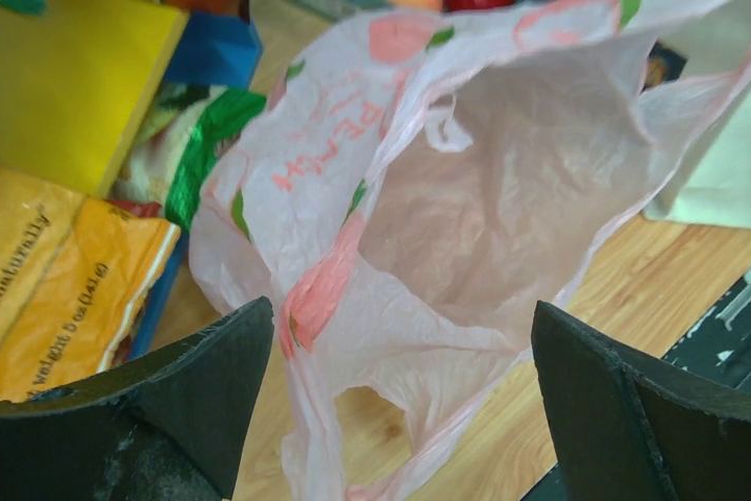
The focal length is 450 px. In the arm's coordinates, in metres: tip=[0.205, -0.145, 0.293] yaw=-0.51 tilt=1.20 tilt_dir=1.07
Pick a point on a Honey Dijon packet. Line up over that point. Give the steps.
Honey Dijon packet: pixel (59, 258)
Going straight down, the gripper lands at: (406, 367)
Error right in the picture ≈ -0.204 m
Error up in the picture ≈ 0.047 m
Picture right, in the arm's axes = (cos(yaw), sin(yaw)) = (cos(-0.51), sin(-0.51)) = (0.873, -0.488)
Picture up, in the arm's axes = (-sin(yaw), cos(yaw)) = (0.488, 0.873)
Move = error right · picture right + error up · picture up = -0.204 · (0.873, -0.488) + 0.047 · (0.488, 0.873) = (-0.155, 0.141) m
New position = tip + move = (0.205, -0.145) + (-0.155, 0.141) = (0.050, -0.004) m
Distance to move = √((-0.155)² + 0.141²) = 0.210 m
Lined up already (within 0.02 m)? 0.210 ≥ 0.02, so no
